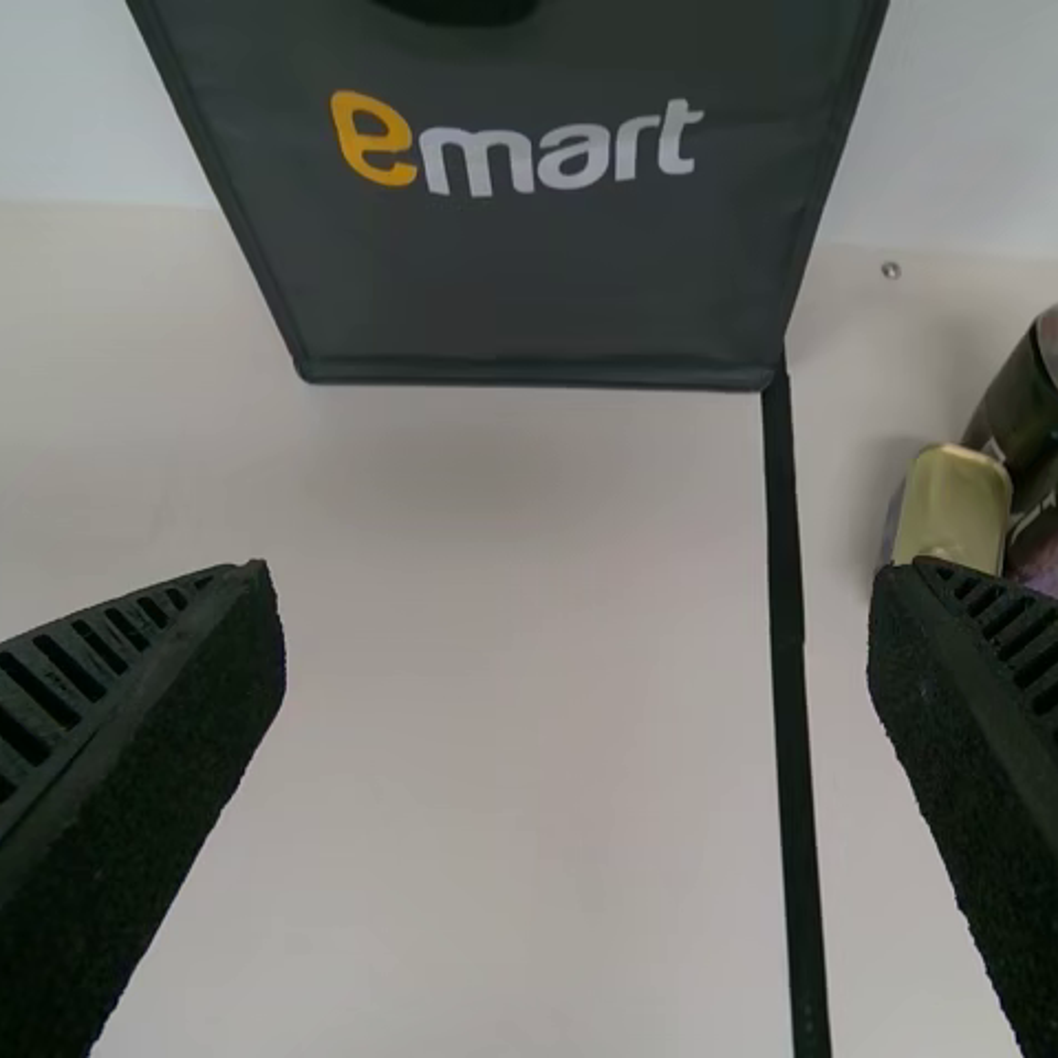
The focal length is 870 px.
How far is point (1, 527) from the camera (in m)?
0.476
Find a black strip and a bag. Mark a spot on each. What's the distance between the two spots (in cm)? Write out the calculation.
Black strip: pixel (781, 501), depth ~ 51.4 cm
Bag: pixel (565, 197), depth ~ 38.0 cm
Offset in the image plane ~ 17.4 cm
Depth offset = 51.4 - 38.0 = 13.4 cm
Total distance = sqrt(offset in the image plane**2 + depth offset**2) = sqrt(17.4**2 + 13.4**2) = 22.0 cm
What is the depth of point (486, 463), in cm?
51.3
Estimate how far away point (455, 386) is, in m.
0.535
